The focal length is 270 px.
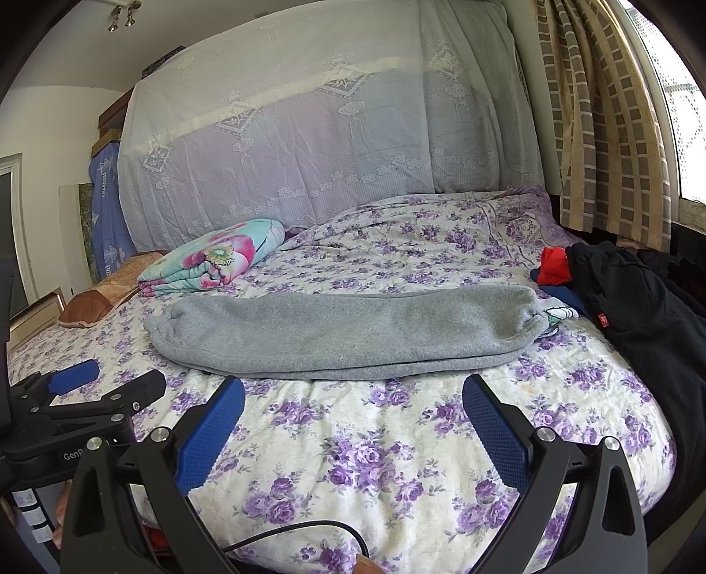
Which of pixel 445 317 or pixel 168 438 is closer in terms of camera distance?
pixel 168 438

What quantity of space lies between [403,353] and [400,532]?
7.20 inches

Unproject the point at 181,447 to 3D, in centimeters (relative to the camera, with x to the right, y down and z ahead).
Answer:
(-5.2, 4.3, 6.0)

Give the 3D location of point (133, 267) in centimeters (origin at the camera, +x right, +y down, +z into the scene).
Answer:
(-91.3, -13.9, 84.3)

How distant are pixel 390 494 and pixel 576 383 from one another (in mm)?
220

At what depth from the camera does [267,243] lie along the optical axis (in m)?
0.885

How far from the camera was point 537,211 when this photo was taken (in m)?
0.659

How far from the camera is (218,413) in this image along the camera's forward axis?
8.5 cm

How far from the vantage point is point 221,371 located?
1.070 feet

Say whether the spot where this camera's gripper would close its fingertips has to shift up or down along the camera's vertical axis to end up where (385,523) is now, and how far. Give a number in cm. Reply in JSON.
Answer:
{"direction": "down", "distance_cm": 11.8}

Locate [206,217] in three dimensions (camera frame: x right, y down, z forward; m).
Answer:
(-0.640, -0.362, 1.012)

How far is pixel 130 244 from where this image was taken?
1.097 meters

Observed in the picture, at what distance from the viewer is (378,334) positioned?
0.364m

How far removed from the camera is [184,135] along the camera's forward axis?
845 mm

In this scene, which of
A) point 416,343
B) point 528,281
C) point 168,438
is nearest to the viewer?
point 168,438

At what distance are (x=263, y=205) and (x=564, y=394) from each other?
1070 mm

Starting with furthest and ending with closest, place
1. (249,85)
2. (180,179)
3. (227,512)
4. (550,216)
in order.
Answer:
(180,179) → (249,85) → (550,216) → (227,512)

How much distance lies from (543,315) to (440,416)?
180 mm

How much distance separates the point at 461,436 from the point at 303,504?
0.464 feet

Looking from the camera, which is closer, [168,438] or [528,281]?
[168,438]

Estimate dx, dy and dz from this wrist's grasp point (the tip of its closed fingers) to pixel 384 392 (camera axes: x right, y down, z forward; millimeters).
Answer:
(30, 61, 149)

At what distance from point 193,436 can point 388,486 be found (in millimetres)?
164

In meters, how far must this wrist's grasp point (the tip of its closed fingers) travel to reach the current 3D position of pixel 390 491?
0.116

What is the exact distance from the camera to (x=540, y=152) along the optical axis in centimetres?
73.0

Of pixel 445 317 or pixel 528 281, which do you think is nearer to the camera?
pixel 445 317

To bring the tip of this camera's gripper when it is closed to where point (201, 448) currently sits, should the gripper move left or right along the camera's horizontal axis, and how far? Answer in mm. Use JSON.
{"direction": "left", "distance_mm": 51}

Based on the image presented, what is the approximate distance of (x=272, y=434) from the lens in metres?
0.225
